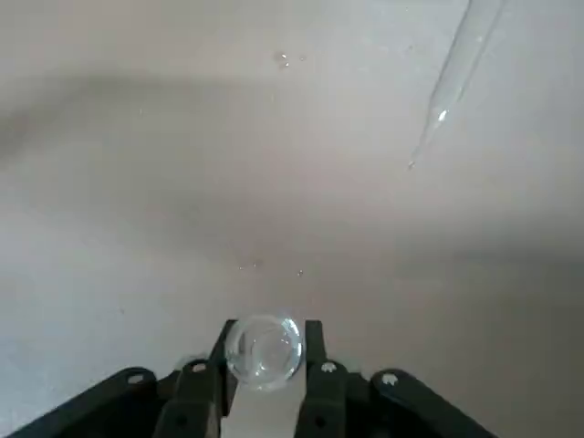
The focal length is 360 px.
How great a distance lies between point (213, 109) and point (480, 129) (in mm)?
243

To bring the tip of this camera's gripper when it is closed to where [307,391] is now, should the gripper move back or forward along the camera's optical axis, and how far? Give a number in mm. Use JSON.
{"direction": "back", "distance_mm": 58}

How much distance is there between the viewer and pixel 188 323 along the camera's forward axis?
11.63 inches

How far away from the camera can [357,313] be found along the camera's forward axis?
29.3 centimetres

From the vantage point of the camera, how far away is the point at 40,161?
1.060 feet

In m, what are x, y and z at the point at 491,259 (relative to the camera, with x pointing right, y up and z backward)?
(0.167, -0.030, -0.297)

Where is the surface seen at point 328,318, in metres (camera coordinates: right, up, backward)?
(0.029, -0.078, -0.293)

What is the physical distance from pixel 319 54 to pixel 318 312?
0.237 meters

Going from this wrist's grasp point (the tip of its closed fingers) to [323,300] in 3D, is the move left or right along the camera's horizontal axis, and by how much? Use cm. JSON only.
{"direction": "right", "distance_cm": 3.3}

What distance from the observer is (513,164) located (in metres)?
0.310

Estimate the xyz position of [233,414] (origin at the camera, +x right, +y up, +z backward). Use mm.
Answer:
(-49, -153, -283)

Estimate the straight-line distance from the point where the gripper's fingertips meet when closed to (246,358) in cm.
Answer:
2.4

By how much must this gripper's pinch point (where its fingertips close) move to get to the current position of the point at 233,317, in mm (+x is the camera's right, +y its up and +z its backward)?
(-42, -27, -139)

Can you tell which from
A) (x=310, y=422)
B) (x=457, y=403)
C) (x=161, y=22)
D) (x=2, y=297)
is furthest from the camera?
(x=161, y=22)

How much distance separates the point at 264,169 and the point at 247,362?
0.209 m

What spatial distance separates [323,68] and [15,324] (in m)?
0.353

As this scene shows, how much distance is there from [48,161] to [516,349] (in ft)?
1.435

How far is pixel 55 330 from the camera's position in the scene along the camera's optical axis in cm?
29.7

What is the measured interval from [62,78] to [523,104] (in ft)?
1.416

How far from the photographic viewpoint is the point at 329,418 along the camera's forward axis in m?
0.079

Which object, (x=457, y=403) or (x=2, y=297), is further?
(x=2, y=297)

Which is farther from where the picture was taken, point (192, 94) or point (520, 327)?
point (192, 94)

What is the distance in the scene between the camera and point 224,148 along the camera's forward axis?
0.320 meters

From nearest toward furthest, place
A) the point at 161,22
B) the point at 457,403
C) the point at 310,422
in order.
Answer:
the point at 310,422, the point at 457,403, the point at 161,22

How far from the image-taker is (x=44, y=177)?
0.320 metres

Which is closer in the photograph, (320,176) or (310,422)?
(310,422)

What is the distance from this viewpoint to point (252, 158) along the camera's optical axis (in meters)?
0.318
